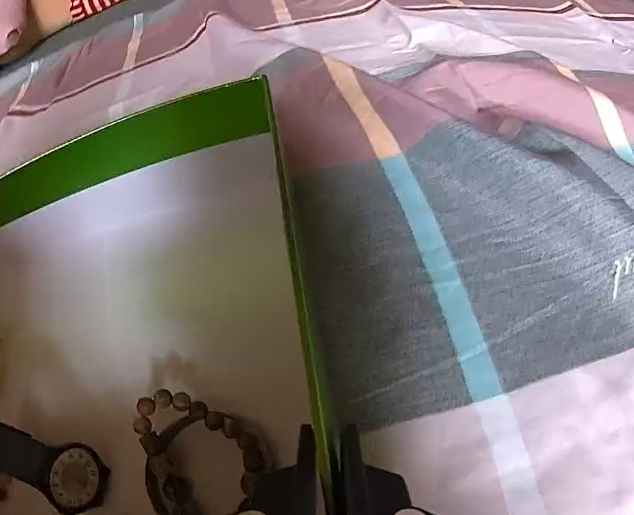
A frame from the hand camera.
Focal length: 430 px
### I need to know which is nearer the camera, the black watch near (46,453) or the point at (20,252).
black watch near (46,453)

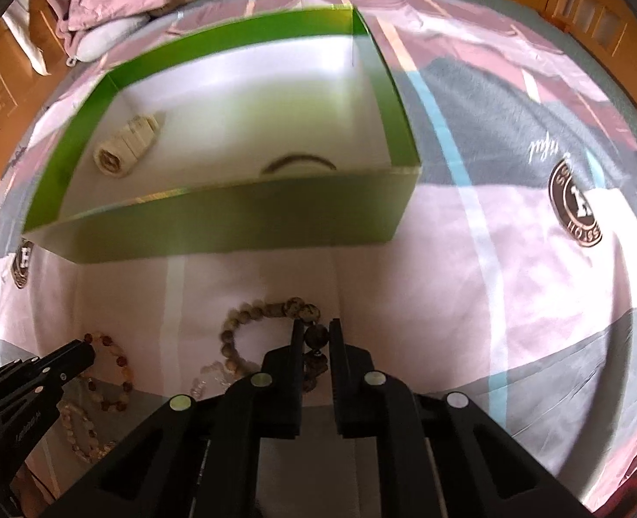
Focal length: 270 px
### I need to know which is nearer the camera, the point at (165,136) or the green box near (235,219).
green box near (235,219)

